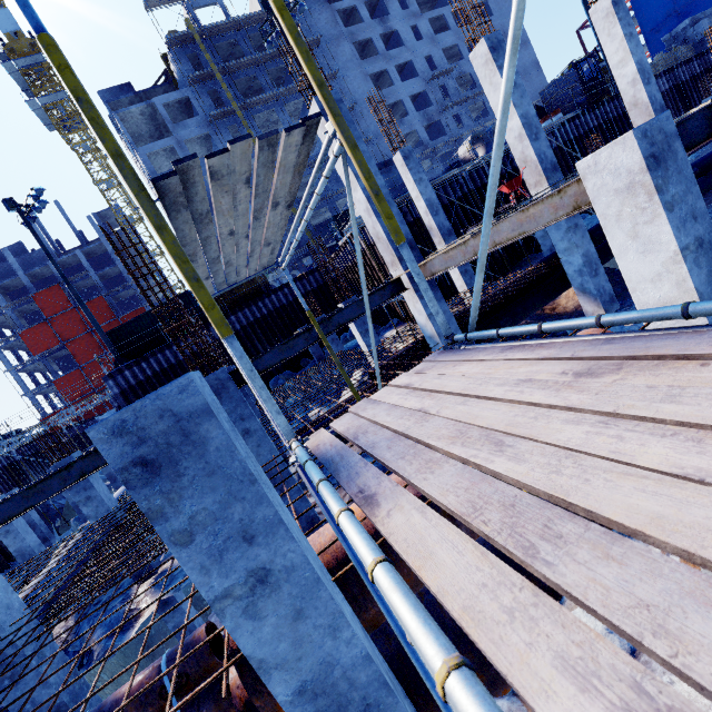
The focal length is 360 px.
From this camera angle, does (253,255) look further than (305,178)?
No

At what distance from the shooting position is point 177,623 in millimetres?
10992

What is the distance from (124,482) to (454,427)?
1.84 meters

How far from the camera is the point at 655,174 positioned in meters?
3.43

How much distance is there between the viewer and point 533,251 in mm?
21109

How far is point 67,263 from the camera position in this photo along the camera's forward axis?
56.0 metres

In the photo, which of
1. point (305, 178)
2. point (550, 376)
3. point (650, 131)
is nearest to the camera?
point (550, 376)

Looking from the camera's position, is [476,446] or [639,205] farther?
[639,205]

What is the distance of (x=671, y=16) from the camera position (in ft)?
148

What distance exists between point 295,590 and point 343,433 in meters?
1.05

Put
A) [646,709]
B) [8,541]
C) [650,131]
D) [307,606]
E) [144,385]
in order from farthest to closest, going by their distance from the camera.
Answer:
[144,385], [8,541], [650,131], [307,606], [646,709]

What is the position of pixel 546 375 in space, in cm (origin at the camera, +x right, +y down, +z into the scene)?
(87, 9, 162)

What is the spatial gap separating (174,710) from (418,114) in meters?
55.9

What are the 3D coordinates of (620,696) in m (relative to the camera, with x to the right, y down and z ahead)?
(0.40, 0.52, 0.54)

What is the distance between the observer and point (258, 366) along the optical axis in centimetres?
734

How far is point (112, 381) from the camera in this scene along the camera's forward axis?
69.9ft

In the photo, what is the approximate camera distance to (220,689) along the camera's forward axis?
17.8 feet

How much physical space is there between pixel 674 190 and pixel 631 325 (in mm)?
7286

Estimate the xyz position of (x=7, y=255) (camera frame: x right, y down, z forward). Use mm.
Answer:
(-50699, -14636, 51750)

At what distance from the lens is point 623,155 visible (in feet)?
11.5

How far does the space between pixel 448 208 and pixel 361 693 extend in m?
20.6

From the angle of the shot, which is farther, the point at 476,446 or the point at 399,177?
the point at 399,177

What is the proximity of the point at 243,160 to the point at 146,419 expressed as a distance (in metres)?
1.94
